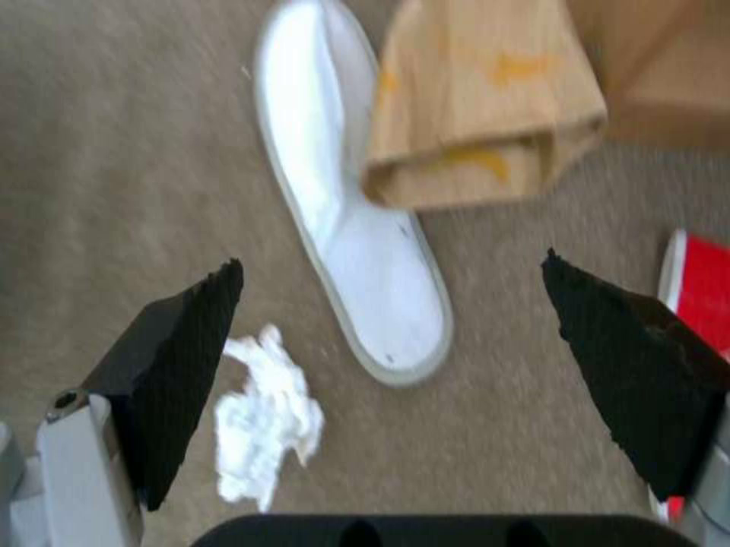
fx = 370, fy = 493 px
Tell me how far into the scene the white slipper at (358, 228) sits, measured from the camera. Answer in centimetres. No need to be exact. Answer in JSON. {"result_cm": 30}
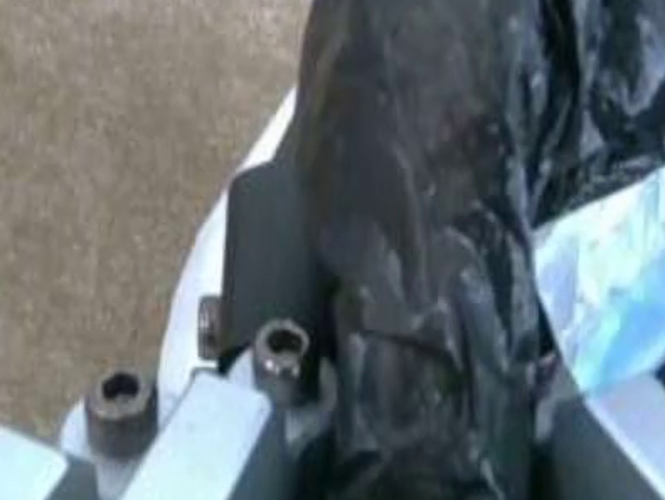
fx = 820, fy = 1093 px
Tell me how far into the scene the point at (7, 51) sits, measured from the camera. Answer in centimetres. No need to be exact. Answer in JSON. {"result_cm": 43}
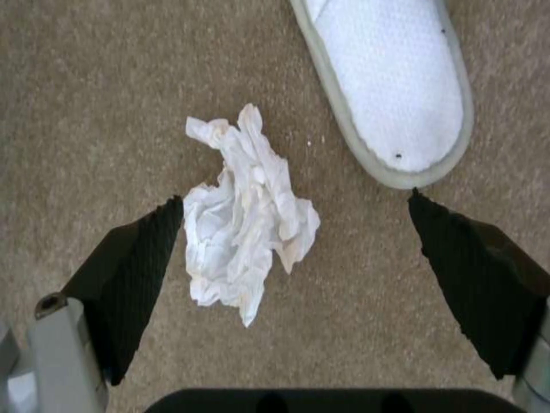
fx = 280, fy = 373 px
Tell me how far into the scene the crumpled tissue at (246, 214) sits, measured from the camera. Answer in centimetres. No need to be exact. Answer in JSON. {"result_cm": 18}
